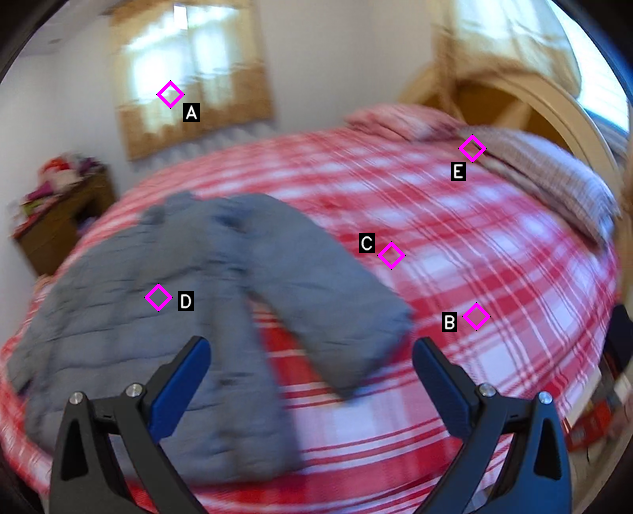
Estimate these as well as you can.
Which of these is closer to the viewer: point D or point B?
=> Pretty sure it's point B.
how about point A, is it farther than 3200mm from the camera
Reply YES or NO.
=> NO
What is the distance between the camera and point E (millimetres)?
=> Looks like 800mm.
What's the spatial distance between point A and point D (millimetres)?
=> It comes to 2221mm.
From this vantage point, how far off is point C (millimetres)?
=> 324mm from the camera.
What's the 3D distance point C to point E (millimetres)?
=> Estimated: 939mm.
